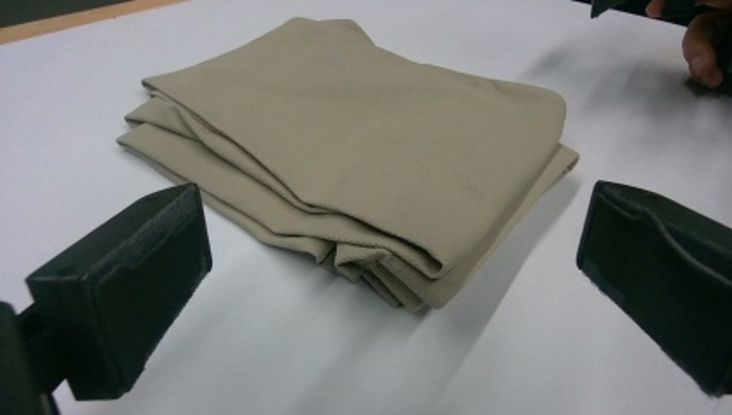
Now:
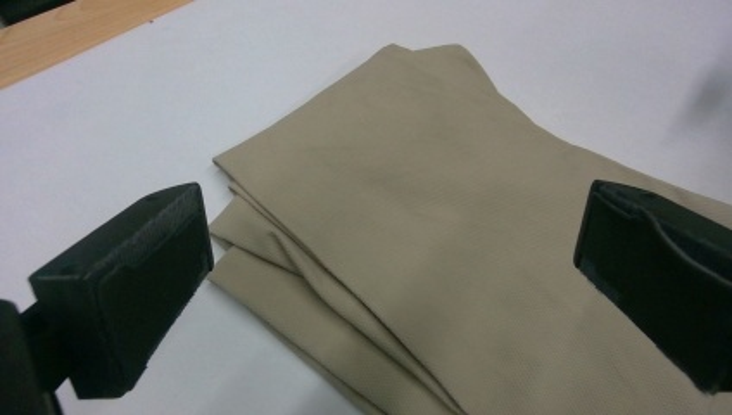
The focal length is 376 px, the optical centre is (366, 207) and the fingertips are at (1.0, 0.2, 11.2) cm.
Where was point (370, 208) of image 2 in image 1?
[260, 101]
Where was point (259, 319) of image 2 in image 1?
[154, 161]
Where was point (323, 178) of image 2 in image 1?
[228, 87]
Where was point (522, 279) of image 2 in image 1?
[370, 134]
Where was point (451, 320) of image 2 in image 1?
[310, 157]
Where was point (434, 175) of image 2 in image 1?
[314, 83]
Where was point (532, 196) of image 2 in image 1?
[386, 90]
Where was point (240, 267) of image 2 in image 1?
[146, 133]
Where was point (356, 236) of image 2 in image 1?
[244, 114]
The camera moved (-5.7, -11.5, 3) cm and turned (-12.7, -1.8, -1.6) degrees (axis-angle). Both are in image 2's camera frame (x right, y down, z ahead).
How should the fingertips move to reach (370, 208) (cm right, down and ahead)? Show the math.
In image 1: (260, 101)
Lens distortion: small
With the camera's turn undone = (260, 101) rotated by (12.7, 1.8, 1.6) degrees = (268, 2)
Shift in y = 2 - 208 = -206 px
Pixels from centre = 2 - 207 = -205 px
Depth = (focal length × move down - pixels from centre × move ahead) / shift = (376 × (-11.5) - (-205) × 3) / (-206) = (-4324 - (-615)) / (-206) = -3709 / (-206) = 18.0 cm
Right of the camera = (x - centre x) × depth / focal length = (370 - 366) × 18.0 / 376 = 0.2 cm
Down from the camera = (y - centre y) × depth / focal length = (208 - 207) × 18.0 / 376 = 0.0 cm
From the fingertips = (right, down, depth) - fingertips = (0.2, 0.0, 18.0) - (1.0, 0.2, 11.2) = (-0.8, -0.2, 6.8) cm
Between the fingers? no
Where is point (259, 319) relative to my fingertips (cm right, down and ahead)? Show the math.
In image 1: (154, 161)
Lens distortion: small
With the camera's turn undone = (154, 161) rotated by (12.7, 1.8, 1.6) degrees = (161, 68)
Shift in y = 68 - 319 = -251 px
Pixels from centre = 68 - 207 = -139 px
Depth = (focal length × move down - pixels from centre × move ahead) / shift = (376 × (-11.5) - (-139) × 3) / (-251) = (-4324 - (-417)) / (-251) = -3907 / (-251) = 15.6 cm
Right of the camera = (x - centre x) × depth / focal length = (259 - 366) × 15.6 / 376 = -4.4 cm
Down from the camera = (y - centre y) × depth / focal length = (319 - 207) × 15.6 / 376 = 4.6 cm
From the fingertips = (right, down, depth) - fingertips = (-4.4, 4.6, 15.6) - (1.0, 0.2, 11.2) = (-5.4, 4.4, 4.4) cm
Between the fingers? no
